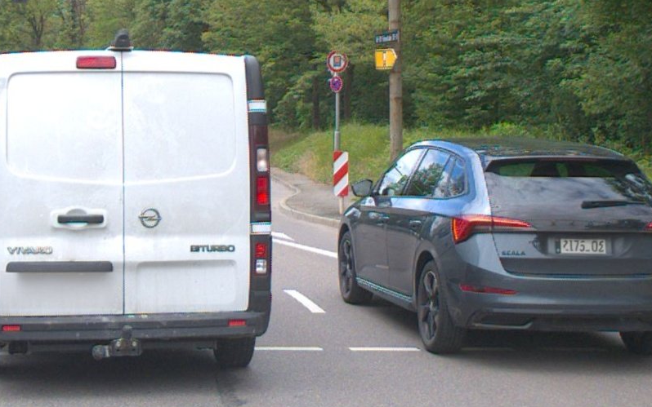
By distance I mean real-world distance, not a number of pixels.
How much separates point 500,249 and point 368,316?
8.87ft

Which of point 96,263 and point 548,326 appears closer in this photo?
point 96,263

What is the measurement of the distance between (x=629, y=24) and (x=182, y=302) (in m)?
19.0

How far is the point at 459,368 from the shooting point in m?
8.70

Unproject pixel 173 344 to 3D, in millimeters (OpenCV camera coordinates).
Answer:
(-866, 767, 7510)

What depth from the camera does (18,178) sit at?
7225mm

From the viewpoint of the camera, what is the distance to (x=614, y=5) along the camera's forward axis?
23.3m

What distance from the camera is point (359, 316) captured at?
11.1 metres

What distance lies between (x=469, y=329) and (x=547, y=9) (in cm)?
2100

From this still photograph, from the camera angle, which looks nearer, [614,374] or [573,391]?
[573,391]

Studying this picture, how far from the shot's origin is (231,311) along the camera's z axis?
750cm

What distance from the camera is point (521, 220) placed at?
8611mm

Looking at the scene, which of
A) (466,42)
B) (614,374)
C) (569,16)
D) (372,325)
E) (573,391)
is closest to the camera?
(573,391)

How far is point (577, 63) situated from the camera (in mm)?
28216

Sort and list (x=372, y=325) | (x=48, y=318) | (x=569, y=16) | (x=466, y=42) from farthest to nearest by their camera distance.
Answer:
(x=466, y=42) → (x=569, y=16) → (x=372, y=325) → (x=48, y=318)

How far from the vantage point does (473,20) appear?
31432 millimetres

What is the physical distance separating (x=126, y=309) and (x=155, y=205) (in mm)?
578

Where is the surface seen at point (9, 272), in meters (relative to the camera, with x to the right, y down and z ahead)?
(-1.74, 0.37, 7.18)

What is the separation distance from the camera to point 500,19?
30.8 meters

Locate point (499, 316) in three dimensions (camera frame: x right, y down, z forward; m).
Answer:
(1.09, 0.67, 8.58)

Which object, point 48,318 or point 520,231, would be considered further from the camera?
point 520,231

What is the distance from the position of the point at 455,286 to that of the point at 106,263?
8.73 feet

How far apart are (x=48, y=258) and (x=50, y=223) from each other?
0.19 m
